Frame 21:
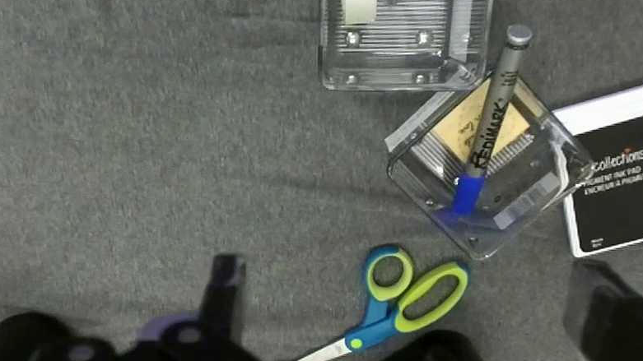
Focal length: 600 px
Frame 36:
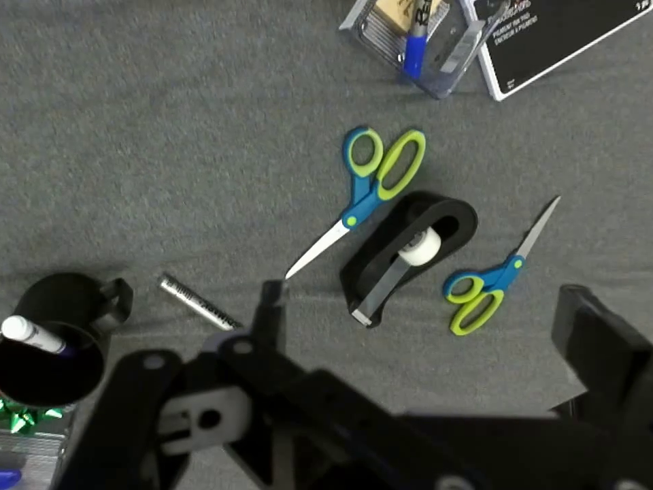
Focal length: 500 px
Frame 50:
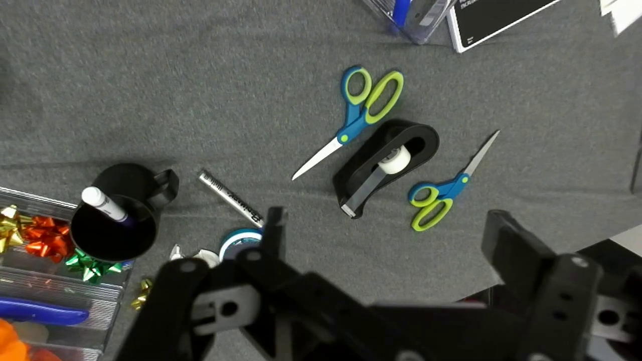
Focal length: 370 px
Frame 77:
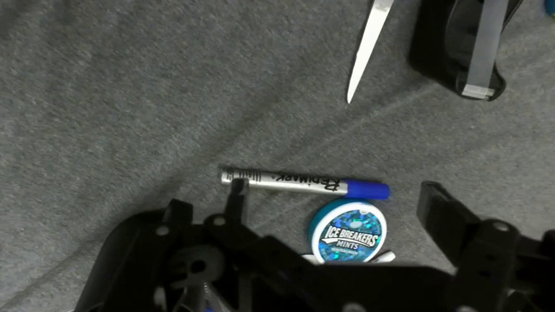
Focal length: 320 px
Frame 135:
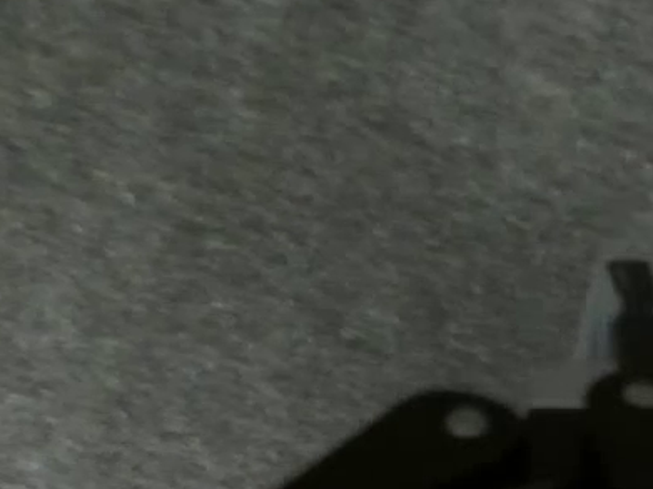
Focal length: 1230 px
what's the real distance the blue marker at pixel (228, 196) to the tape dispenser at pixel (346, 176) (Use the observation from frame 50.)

6.5 inches

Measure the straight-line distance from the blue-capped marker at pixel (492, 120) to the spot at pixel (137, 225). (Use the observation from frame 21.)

11.6 inches

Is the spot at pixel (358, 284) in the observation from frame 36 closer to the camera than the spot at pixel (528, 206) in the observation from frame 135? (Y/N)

N

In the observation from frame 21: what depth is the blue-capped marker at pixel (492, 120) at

16.0 inches

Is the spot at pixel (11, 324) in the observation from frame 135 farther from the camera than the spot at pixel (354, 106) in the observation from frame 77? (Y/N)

N

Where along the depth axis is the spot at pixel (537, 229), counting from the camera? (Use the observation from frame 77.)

15.8 inches

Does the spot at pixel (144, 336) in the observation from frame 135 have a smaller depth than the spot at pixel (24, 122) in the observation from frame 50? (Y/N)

Y

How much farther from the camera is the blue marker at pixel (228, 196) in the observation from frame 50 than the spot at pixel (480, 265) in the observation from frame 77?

16.5 inches

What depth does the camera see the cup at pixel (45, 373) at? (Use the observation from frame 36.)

17.1 inches

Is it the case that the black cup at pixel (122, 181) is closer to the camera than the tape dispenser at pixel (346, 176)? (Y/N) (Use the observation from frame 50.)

Y

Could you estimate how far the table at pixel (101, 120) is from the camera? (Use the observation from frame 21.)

18.6 inches

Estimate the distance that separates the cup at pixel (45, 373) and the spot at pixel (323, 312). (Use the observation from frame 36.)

10.8 inches

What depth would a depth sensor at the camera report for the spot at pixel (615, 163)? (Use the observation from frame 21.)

19.0 inches

